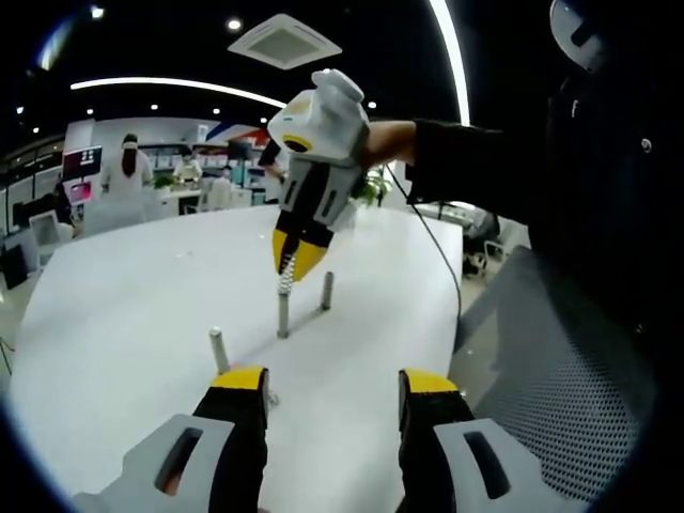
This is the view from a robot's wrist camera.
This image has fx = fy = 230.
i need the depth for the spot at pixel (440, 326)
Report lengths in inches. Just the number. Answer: 12.7
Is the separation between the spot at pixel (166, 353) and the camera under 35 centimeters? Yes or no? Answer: yes
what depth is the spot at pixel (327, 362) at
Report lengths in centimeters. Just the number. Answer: 23.5
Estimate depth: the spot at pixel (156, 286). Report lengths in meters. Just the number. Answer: 0.314
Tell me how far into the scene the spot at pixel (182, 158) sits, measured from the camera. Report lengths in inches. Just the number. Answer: 134.0
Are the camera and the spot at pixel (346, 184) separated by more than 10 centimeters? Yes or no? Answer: yes
